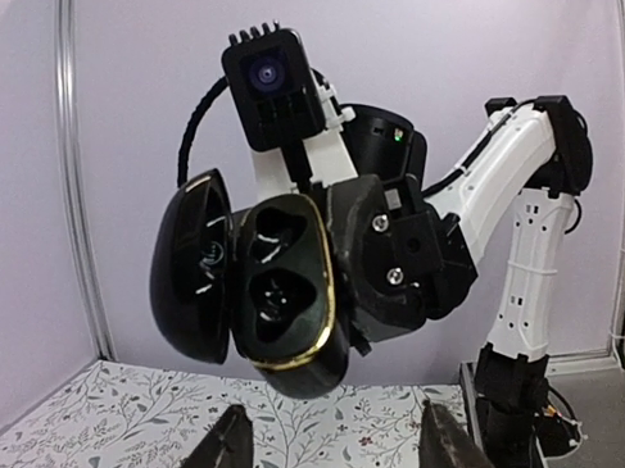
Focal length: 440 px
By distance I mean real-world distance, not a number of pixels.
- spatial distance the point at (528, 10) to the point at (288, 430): 734 mm.
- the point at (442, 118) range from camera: 634 mm.
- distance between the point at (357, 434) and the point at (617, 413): 387 mm.
